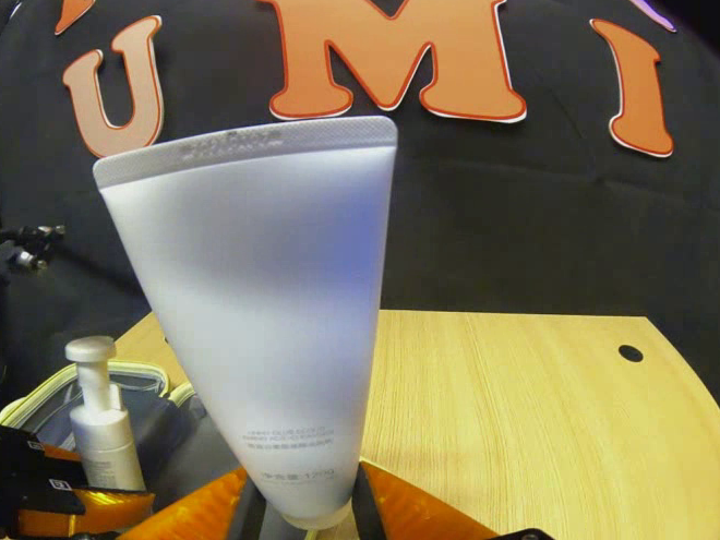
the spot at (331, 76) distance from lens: 41.6cm
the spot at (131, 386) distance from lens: 37.9cm
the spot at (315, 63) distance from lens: 40.5cm
